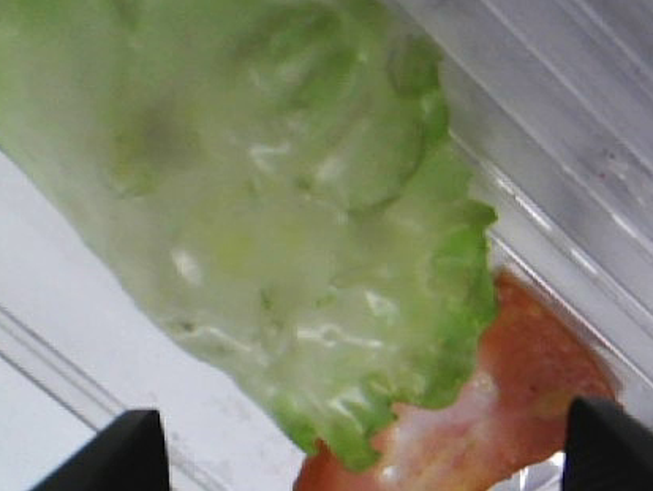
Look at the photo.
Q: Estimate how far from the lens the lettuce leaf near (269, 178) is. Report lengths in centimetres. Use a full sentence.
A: From where the picture was taken, the lettuce leaf near (269, 178) is about 13.2 centimetres away.
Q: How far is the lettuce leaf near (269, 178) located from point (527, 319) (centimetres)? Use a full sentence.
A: The distance from the lettuce leaf near (269, 178) to point (527, 319) is 6.6 centimetres.
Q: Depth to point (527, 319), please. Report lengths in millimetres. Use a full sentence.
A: Point (527, 319) sits 163 millimetres from the camera.
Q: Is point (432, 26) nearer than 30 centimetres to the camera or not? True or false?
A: True.
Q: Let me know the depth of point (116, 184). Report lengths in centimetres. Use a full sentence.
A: Along the camera's viewing axis, point (116, 184) is 13.4 centimetres out.
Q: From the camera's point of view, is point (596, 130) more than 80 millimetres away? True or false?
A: True.
